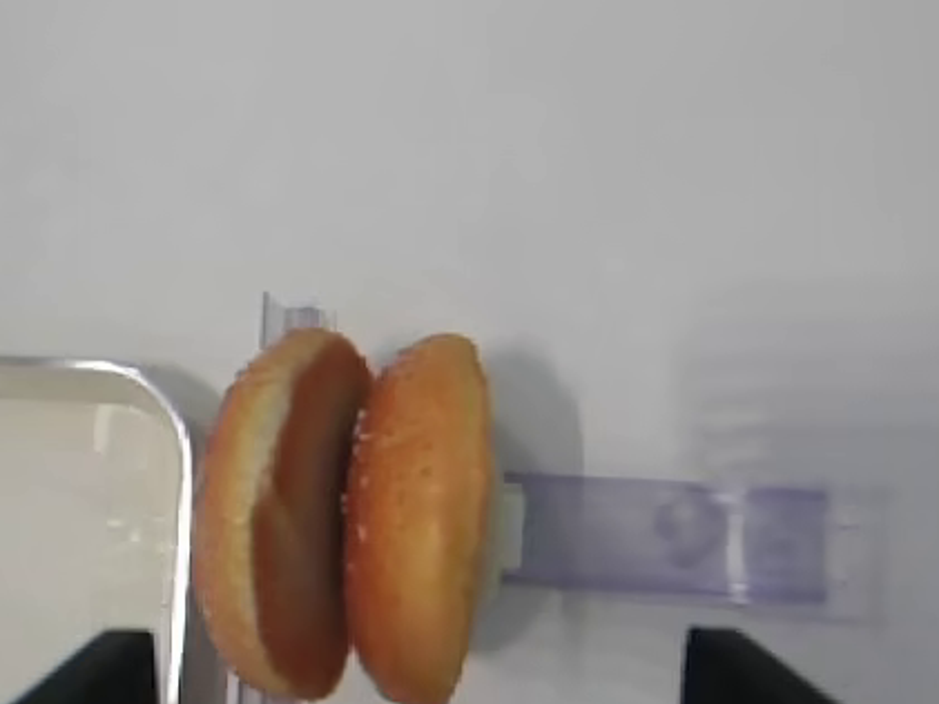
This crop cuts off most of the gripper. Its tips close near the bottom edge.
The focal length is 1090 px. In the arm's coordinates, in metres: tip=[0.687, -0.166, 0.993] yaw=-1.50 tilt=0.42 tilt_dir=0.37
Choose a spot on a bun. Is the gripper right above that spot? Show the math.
Bun: pixel (277, 453)
Spot straight below the gripper: (481, 602)
Gap right in the picture ≈ -0.044 m
Gap up in the picture ≈ 0.032 m
Picture right, in the arm's axes = (cos(yaw), sin(yaw)) = (cos(-1.50), sin(-1.50)) = (0.071, -0.997)
Picture up, in the arm's axes = (-sin(yaw), cos(yaw)) = (0.997, 0.071)
Move = gap right × picture right + gap up × picture up = -0.044 × (0.071, -0.997) + 0.032 × (0.997, 0.071) = (0.029, 0.046) m
Target = tip + move = (0.687, -0.166) + (0.029, 0.046) = (0.716, -0.120) m
Distance to move = √(0.029² + 0.046²) = 0.054 m
Lined up (within 0.02 m)? 0.054 ≥ 0.02, so no
